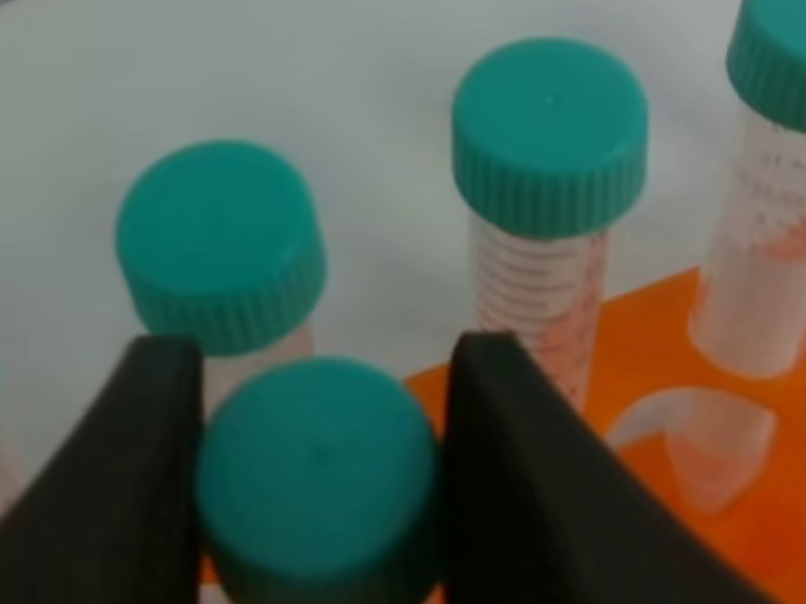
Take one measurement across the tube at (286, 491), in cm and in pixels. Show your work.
Physical span ≈ 1.9 cm
Edge pixels: (196, 491), (438, 491)
Apparent span = 438 - 196 = 242 px
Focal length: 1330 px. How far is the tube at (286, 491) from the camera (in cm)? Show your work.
Depth = focal length · physical span / apparent span = 1330 · 1.9 / 242 = 10.4 cm
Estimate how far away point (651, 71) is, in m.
0.332
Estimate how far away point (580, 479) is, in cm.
9.4
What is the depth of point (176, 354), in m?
0.114
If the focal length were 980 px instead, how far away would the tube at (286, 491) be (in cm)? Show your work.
Depth = focal length · physical span / apparent span = 980 · 1.9 / 242 = 7.7 cm
